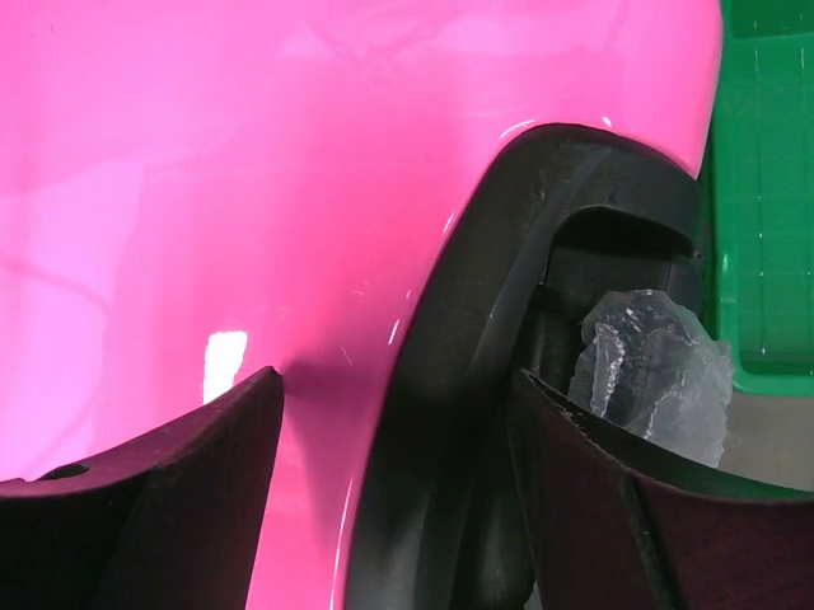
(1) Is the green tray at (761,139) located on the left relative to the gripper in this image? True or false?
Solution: False
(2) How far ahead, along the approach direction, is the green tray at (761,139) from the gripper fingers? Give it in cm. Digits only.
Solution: 22.0
